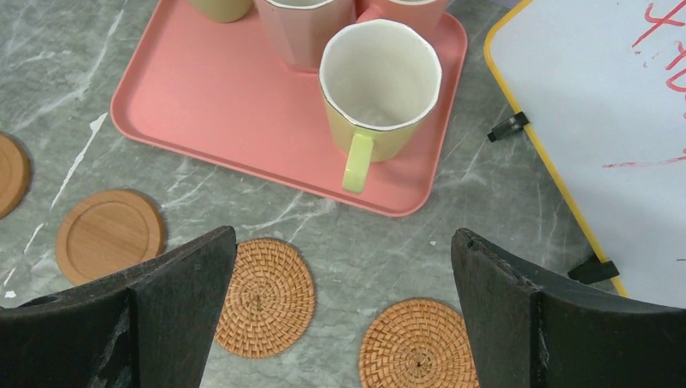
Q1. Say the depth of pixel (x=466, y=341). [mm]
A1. 319

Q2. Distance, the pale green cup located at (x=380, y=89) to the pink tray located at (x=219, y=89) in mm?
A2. 159

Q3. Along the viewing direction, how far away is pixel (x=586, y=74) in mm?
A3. 289

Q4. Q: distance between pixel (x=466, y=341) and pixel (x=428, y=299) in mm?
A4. 47

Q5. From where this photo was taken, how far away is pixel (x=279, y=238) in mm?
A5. 339

